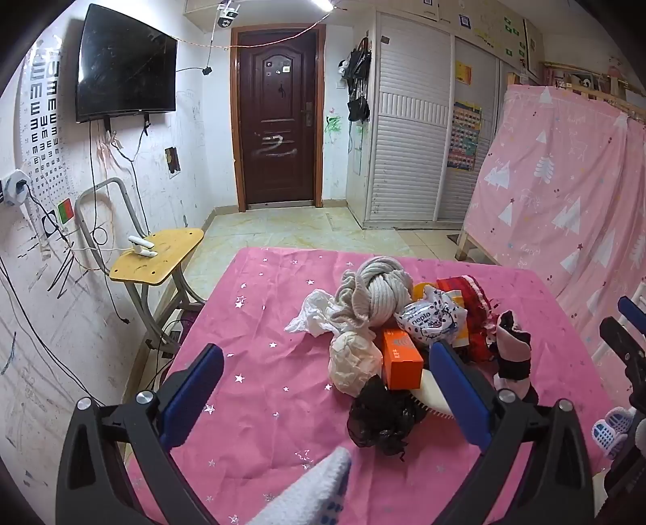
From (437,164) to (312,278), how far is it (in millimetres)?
2122

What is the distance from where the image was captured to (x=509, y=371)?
177 millimetres

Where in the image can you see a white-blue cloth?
(311, 493)

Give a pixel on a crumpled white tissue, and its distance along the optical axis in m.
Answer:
(313,319), 0.252 m

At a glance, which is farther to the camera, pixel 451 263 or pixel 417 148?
pixel 417 148

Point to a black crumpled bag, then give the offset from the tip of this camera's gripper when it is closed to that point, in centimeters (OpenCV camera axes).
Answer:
(382, 420), offset (4.1, 6.9, 2.1)

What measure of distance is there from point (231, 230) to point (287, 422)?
222.8 centimetres

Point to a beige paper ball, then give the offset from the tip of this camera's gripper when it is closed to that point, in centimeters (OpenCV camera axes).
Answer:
[353, 364], offset (2.4, 3.8, 6.3)

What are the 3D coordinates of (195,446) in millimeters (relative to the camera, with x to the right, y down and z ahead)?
(-109, 144, 150)

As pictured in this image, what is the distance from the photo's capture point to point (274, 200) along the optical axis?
2593 millimetres

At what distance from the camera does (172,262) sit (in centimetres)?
73.6

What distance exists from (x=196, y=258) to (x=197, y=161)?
920 millimetres

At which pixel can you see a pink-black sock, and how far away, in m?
(513, 355), 0.172 m

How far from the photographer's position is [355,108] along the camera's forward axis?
5.296 ft

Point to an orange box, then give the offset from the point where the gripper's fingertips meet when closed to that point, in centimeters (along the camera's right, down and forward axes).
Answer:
(402, 360), offset (5.5, 2.5, 3.1)

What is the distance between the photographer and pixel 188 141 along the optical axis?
162.8 centimetres

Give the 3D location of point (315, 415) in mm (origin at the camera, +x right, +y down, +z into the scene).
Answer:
(-8, 121, 189)

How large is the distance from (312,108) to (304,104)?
0.306 feet

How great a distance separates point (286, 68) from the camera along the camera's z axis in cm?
179.8

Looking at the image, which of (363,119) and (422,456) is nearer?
(422,456)

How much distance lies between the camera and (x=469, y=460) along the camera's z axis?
5.56 inches

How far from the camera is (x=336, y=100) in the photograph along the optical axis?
6.558 ft

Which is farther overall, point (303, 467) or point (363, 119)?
point (363, 119)
